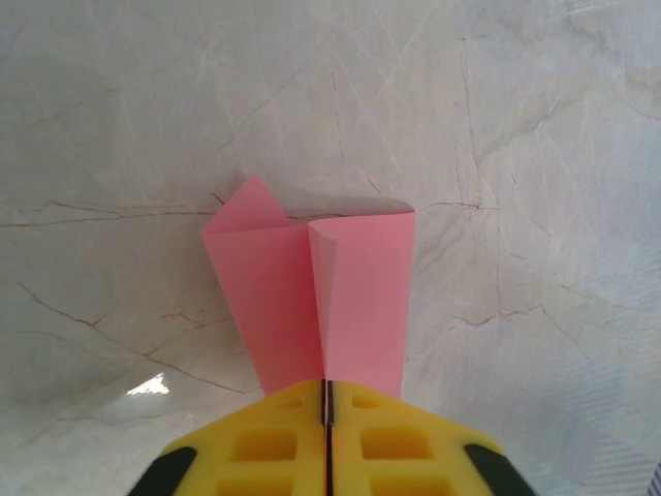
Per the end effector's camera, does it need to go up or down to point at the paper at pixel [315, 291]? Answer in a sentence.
The answer is up.

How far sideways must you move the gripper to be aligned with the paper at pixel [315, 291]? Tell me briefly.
Probably 0.3 cm left.

